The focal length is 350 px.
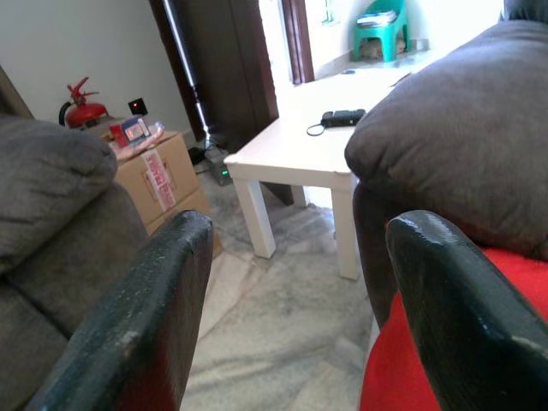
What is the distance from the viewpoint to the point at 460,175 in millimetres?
344

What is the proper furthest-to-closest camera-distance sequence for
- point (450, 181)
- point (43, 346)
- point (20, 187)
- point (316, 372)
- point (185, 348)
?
point (316, 372) > point (43, 346) > point (20, 187) > point (450, 181) > point (185, 348)

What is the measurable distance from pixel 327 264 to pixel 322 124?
398 millimetres

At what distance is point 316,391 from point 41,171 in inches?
26.00

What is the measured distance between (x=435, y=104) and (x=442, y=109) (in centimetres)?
1.1

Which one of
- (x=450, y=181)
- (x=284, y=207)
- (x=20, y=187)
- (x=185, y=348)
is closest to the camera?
(x=185, y=348)

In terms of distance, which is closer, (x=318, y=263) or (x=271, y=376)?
(x=271, y=376)

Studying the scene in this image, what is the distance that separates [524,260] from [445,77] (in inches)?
9.47

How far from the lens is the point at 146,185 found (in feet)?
2.92

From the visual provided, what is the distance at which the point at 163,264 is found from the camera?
0.224ft

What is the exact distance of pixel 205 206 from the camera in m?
1.05

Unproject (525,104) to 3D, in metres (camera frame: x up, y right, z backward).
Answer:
(0.113, 0.280, -0.384)

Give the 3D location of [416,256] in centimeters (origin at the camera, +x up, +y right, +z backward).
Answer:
(-1.2, 3.4, -8.3)

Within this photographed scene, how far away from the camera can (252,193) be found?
3.078ft

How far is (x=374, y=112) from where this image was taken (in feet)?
1.41

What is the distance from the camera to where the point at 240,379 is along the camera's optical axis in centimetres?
78.1

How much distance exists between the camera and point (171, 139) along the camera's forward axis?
3.021ft

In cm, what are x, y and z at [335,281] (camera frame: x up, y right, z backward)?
(-20.8, 16.5, -94.8)

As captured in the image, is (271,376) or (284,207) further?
(284,207)

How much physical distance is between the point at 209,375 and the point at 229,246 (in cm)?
43.5

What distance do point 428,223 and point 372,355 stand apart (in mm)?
398

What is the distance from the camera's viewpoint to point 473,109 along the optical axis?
37.1 centimetres

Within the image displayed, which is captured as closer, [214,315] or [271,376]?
[271,376]
